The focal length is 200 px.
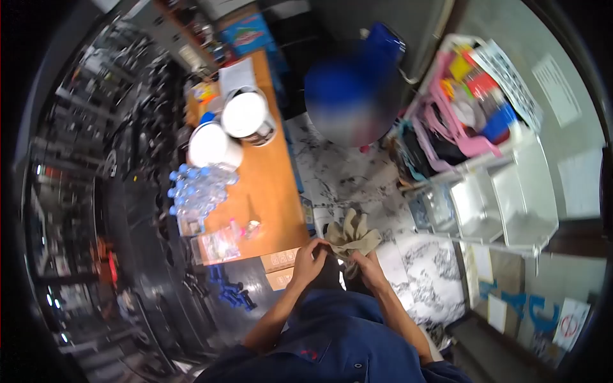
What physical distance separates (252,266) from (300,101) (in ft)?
5.58

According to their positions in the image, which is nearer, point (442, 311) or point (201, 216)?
point (201, 216)

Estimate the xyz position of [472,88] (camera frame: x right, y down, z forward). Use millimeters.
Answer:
(435, -289, 356)

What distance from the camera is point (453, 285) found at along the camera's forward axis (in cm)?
145.5

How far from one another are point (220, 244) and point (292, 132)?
48.32 inches

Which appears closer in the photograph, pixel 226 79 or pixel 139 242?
pixel 226 79

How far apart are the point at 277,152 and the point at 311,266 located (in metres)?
0.56

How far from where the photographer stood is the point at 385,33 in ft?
3.15

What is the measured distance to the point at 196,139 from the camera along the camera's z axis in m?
0.74

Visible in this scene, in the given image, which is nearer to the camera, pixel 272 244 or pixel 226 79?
pixel 272 244

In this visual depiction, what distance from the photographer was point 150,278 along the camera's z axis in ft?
6.46

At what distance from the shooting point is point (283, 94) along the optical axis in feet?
5.80

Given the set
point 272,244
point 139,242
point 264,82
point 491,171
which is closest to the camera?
point 491,171

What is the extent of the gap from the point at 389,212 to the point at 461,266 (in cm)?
96.7

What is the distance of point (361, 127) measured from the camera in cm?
160.8

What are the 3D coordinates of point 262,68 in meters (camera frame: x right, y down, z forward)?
(-0.325, -0.763, 1.005)

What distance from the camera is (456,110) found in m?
0.50

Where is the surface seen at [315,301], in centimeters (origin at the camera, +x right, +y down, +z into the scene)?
(0.0, 34.1, 55.8)

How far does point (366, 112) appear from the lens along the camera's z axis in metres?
1.55

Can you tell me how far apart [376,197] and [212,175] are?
127.7 cm

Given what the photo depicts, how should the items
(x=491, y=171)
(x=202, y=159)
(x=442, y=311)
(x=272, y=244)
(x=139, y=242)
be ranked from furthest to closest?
(x=139, y=242)
(x=442, y=311)
(x=272, y=244)
(x=202, y=159)
(x=491, y=171)

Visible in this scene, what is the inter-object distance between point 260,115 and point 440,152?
32.84 inches

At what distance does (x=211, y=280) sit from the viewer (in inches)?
67.51
